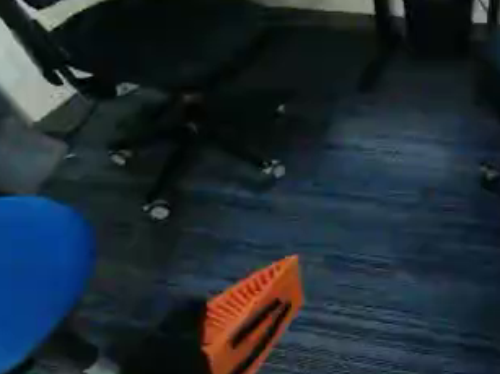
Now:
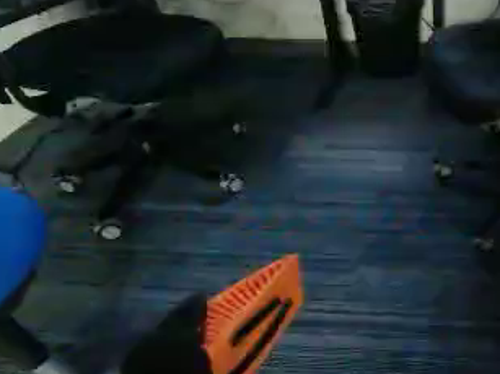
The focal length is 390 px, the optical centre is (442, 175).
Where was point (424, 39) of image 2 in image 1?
[477, 21]
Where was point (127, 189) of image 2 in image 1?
[175, 168]
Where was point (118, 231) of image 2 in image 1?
[166, 212]
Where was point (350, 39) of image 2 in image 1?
[399, 15]
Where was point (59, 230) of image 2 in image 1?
[110, 204]
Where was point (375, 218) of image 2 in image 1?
[415, 220]
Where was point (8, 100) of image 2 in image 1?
[59, 81]
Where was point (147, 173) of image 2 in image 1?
[194, 152]
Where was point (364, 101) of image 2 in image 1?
[409, 86]
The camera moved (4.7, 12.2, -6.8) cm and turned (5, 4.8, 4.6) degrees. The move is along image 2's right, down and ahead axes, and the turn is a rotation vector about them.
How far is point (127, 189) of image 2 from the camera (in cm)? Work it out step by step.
Match in image 1: (175, 168)
Lens distortion: small
Corrected for the turn = (175, 168) rotated by (-5, -4.8, -4.6) degrees = (124, 227)
Parallax in y = 227 - 189 = 38 px
Pixels from centre = 227 - 175 = 52 px
Depth = (focal length * move down - pixels from centre * move ahead) / parallax = (390 * 12.2 - 52 * (-6.8)) / 38 = (4758 - (-353.6)) / 38 = 5111.6 / 38 = 134.5 cm
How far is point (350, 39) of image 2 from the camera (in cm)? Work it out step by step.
Match in image 1: (399, 15)
Lens distortion: small
Corrected for the turn = (399, 15) rotated by (-5, -4.8, -4.6) degrees = (356, 57)
Parallax in y = 57 - 39 = 18 px
Pixels from centre = 57 - 175 = -118 px
Depth = (focal length * move down - pixels from centre * move ahead) / parallax = (390 * 12.2 - (-118) * (-6.8)) / 18 = (4758 - 802.4) / 18 = 3955.6 / 18 = 219.8 cm
